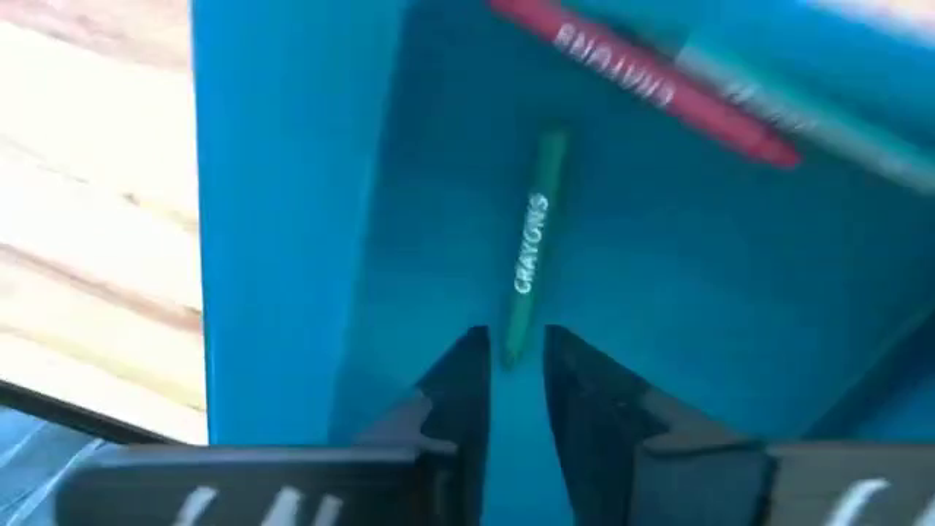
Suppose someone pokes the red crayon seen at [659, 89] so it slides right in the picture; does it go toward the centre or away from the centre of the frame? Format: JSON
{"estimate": "away from the centre"}
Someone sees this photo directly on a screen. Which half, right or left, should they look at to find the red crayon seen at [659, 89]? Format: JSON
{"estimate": "right"}
